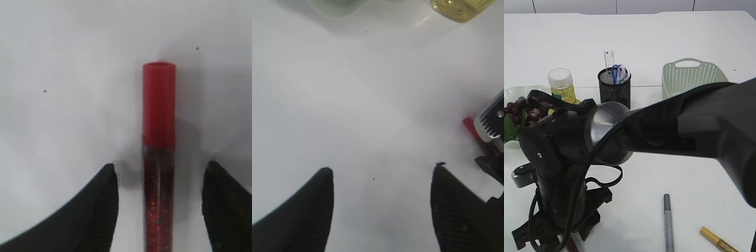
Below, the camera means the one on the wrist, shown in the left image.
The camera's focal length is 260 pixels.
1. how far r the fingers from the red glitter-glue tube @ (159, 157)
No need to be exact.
The Euclidean distance from the gripper fingertips to the red glitter-glue tube @ (159, 157) is 2 centimeters.
